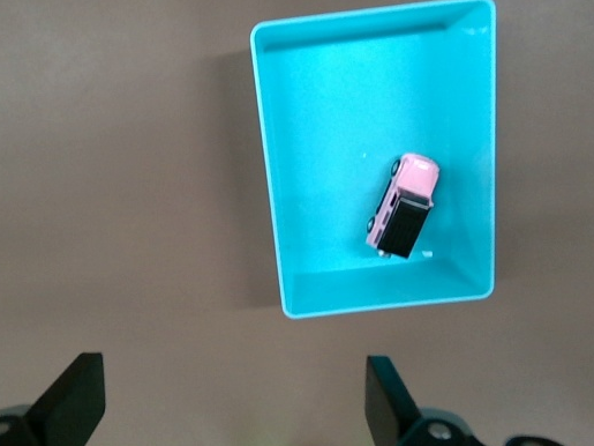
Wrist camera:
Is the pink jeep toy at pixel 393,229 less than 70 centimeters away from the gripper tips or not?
Yes
